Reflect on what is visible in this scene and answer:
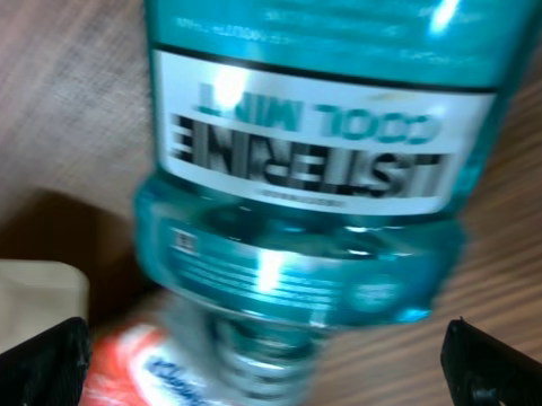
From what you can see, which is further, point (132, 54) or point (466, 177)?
point (132, 54)

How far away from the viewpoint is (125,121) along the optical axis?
10.7 centimetres

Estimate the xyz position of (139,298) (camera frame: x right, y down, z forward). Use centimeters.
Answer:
(-5.2, 3.8, 14.5)

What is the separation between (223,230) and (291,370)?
0.170 ft

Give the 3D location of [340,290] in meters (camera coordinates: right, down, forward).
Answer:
(0.014, 0.018, 0.076)

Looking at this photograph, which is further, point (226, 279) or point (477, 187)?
point (477, 187)

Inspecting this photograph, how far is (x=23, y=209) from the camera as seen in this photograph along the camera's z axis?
0.130 metres

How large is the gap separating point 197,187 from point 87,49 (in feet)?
0.185

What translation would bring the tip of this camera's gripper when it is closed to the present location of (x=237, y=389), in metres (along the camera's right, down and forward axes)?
(-0.008, 0.021, 0.013)

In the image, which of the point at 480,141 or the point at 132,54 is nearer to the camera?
the point at 480,141

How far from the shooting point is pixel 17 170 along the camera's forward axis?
4.78 inches

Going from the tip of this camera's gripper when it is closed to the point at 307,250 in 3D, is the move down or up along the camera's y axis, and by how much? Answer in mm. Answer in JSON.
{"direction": "up", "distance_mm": 25}

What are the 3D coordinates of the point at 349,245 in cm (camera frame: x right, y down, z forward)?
(1.5, 0.8, 7.3)

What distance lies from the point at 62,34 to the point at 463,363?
0.131m

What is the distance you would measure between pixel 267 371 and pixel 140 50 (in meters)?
0.093

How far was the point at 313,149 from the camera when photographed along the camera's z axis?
0.064 meters

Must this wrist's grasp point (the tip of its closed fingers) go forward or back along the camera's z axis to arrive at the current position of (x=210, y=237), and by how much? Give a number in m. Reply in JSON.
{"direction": "back", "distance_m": 0.021}

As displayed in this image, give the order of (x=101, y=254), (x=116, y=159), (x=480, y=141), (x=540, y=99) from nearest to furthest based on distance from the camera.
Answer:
(x=480, y=141) → (x=540, y=99) → (x=116, y=159) → (x=101, y=254)

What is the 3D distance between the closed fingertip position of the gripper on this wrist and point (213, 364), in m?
0.025

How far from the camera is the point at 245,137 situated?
6.5cm

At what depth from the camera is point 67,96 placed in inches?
4.13

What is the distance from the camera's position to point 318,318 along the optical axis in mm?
80

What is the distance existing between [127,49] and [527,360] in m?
0.116

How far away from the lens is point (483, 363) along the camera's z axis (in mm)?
78

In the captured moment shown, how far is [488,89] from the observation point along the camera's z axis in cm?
6.0

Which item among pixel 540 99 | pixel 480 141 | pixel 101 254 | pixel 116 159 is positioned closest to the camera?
pixel 480 141
